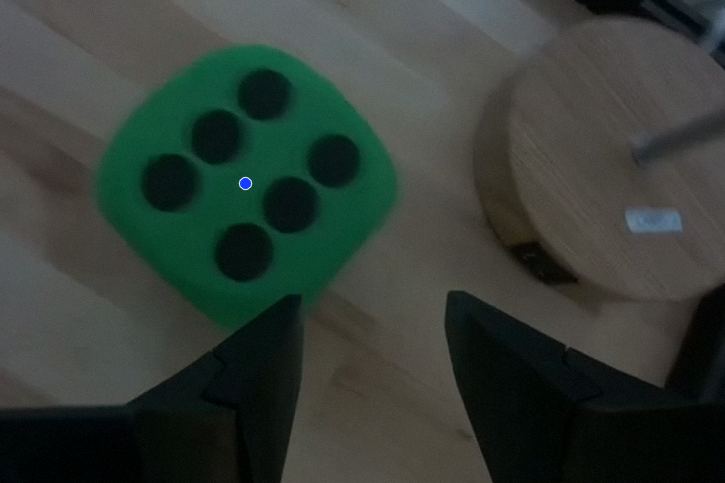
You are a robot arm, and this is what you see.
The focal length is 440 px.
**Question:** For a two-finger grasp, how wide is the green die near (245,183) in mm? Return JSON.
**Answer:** {"result_mm": 74}

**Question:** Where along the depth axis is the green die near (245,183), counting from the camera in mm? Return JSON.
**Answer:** {"result_mm": 128}

